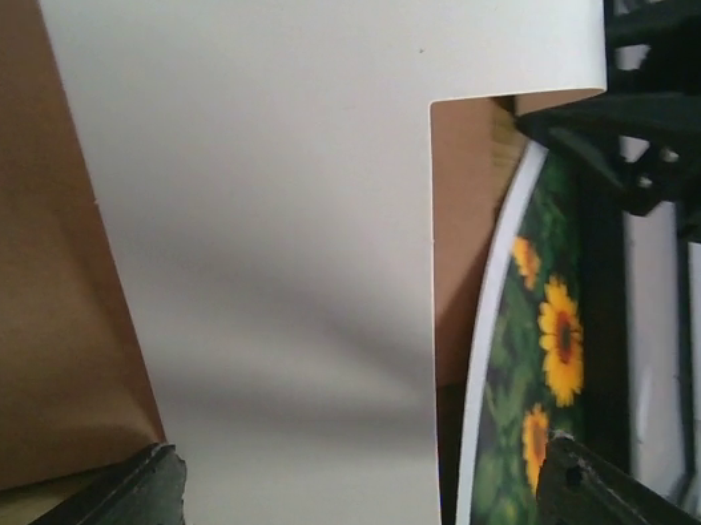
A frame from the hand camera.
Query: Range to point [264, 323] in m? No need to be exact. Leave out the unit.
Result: 0.12
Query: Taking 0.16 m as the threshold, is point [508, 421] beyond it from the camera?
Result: yes
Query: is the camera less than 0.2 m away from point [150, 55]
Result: yes
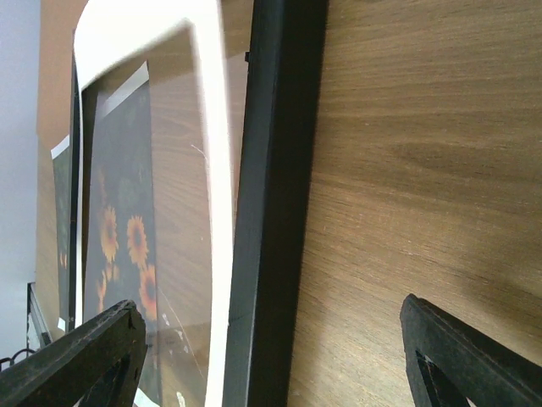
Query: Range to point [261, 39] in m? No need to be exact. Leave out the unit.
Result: 0.14
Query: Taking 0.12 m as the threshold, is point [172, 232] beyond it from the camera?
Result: yes
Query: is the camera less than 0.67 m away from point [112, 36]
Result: yes
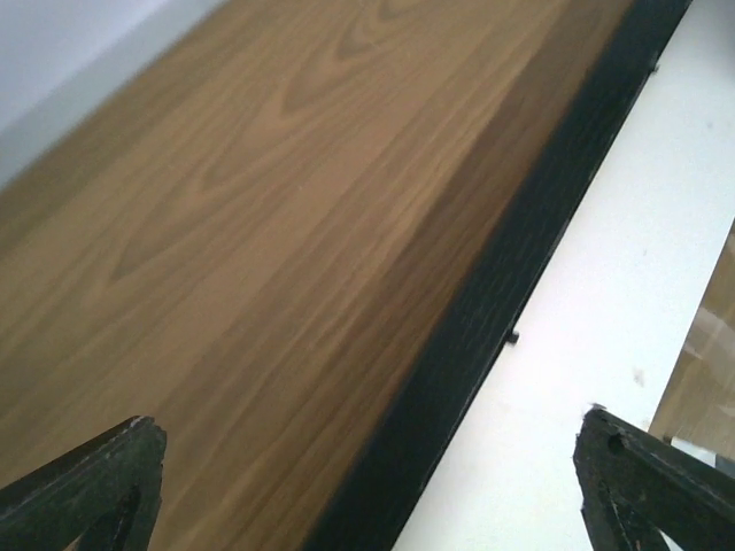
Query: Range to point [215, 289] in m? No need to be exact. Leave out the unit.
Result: 0.16
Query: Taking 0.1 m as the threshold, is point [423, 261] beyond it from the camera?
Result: yes
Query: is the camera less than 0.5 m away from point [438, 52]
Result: yes
